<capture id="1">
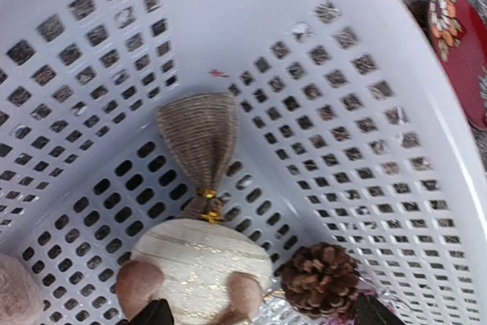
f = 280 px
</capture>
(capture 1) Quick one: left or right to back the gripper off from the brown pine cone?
Left
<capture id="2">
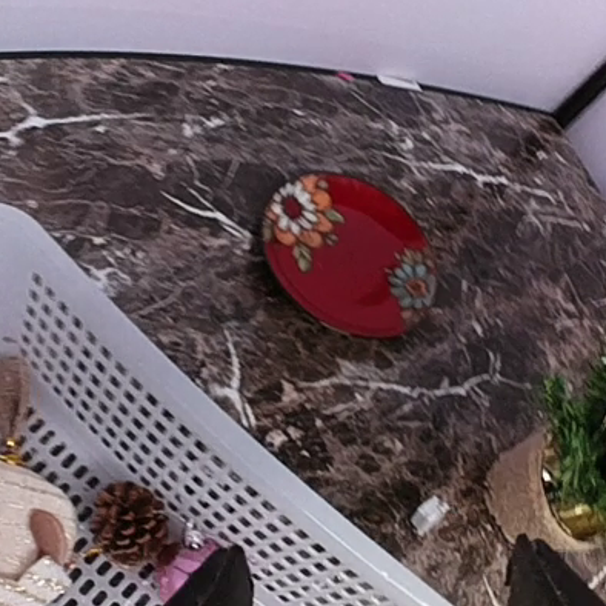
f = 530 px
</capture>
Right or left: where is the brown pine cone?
Left
